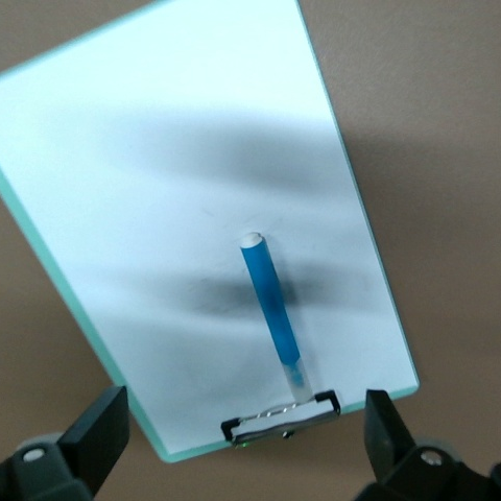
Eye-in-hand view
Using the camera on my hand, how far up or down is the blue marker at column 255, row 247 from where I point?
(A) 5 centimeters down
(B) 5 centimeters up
(B) 5 centimeters up

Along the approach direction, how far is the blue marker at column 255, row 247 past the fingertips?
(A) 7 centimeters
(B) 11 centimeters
(B) 11 centimeters

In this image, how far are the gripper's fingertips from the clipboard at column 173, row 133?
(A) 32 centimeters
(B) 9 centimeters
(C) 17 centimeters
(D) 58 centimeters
(C) 17 centimeters

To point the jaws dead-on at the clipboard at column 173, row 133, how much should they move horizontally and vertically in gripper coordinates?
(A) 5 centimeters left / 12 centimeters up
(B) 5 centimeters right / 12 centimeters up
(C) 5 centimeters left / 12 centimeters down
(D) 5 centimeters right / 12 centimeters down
(A) 5 centimeters left / 12 centimeters up

